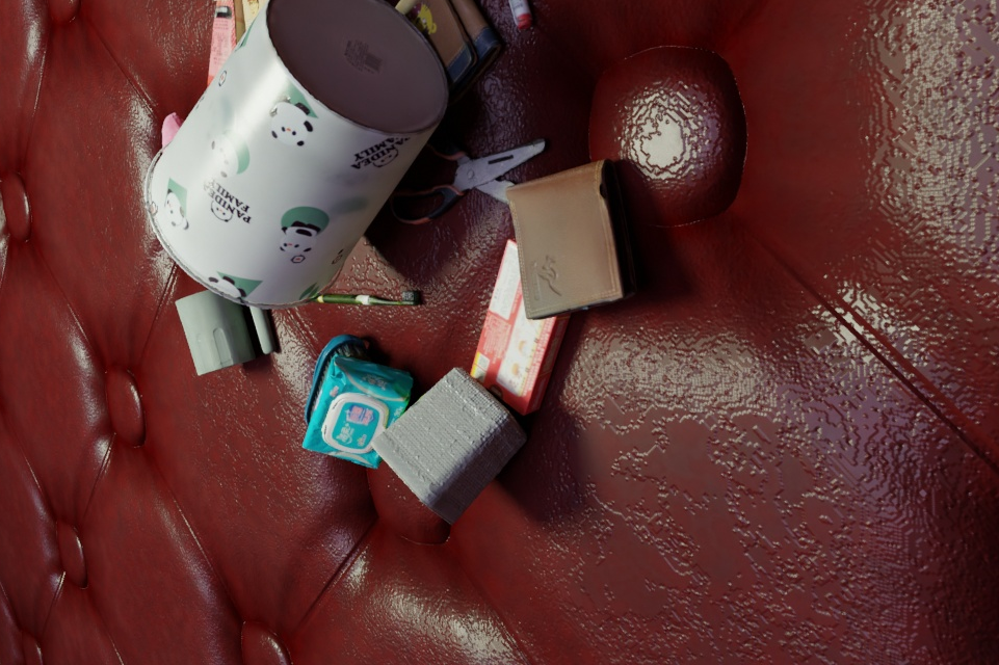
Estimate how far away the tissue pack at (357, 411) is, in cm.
104.7
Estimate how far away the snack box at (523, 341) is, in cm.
88.5
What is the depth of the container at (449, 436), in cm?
91.1
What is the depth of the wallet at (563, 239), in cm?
80.7
